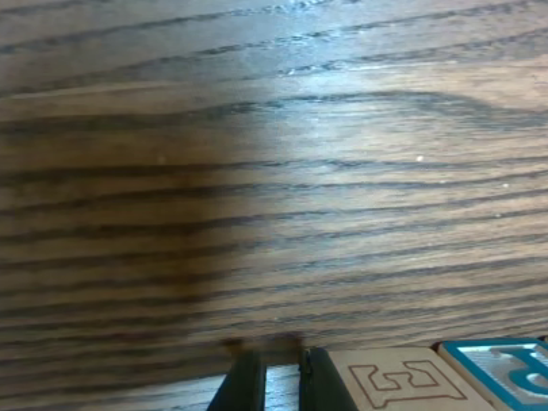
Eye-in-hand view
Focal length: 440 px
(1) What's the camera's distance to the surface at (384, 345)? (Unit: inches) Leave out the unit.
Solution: 4.2
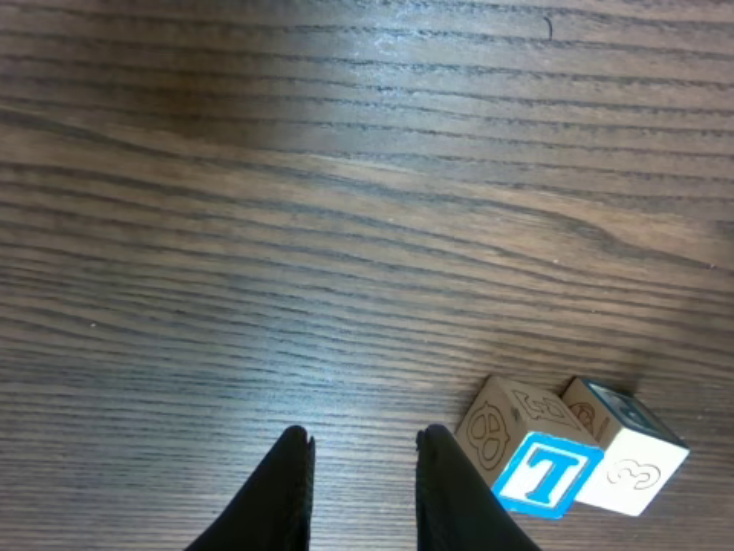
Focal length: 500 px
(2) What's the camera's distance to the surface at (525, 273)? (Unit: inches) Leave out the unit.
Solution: 6.3
